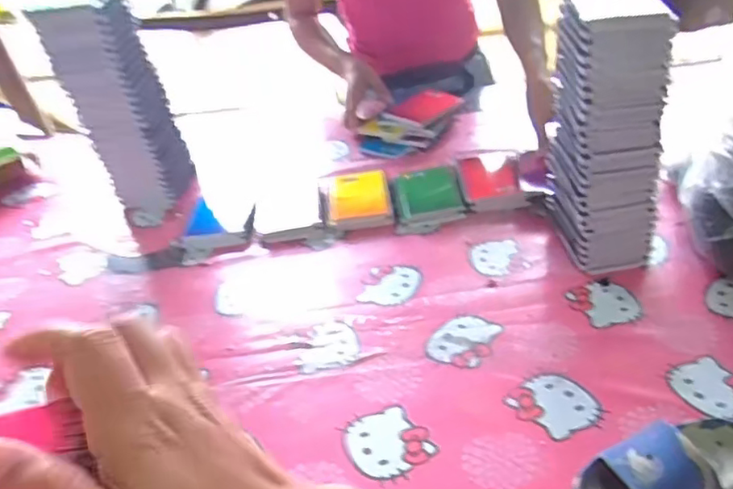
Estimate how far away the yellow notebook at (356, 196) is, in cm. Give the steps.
Edges: (323, 205), (390, 196)
Physical size ≈ 10.1 cm
Apparent size = √((390 − 323)² + (205 − 196)²) = 68 px
Focal length ≈ 600 px
Distance from the camera = focal length × physical size ÷ apparent size = 600 × 10.1 ÷ 68 = 89.1 cm
